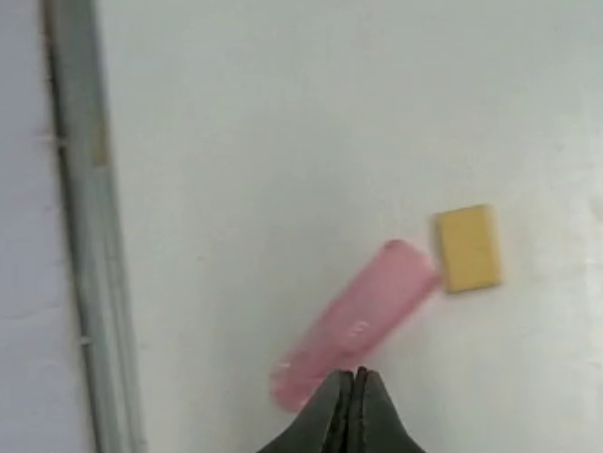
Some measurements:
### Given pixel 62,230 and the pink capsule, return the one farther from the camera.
pixel 62,230

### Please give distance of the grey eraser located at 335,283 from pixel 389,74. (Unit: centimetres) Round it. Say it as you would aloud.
not in frame

